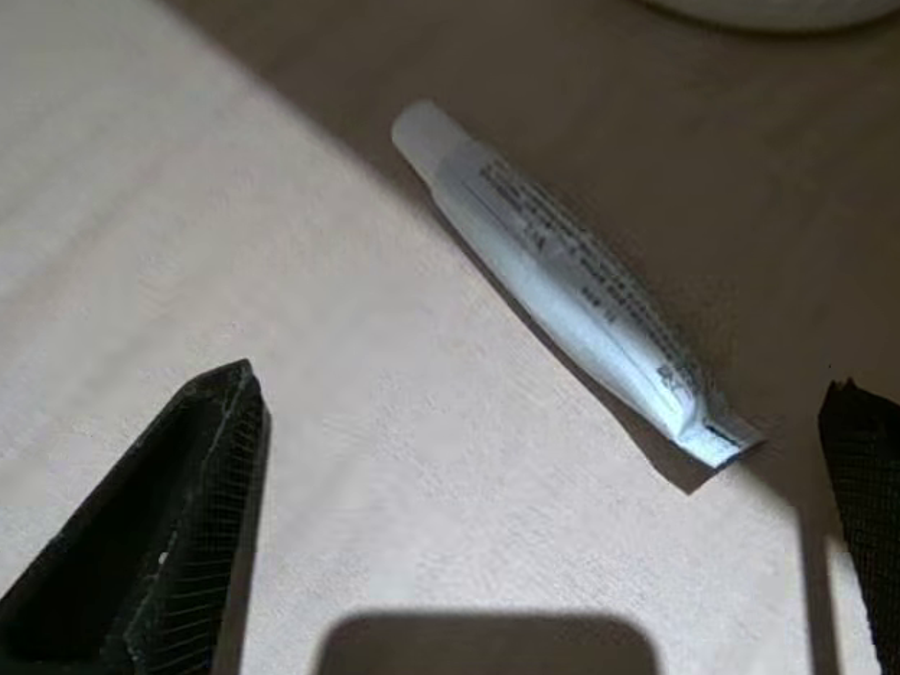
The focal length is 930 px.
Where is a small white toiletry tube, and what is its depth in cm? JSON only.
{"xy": [574, 281], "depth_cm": 13.5}
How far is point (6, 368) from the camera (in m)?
0.136
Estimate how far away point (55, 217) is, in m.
0.148
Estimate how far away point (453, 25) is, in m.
0.168
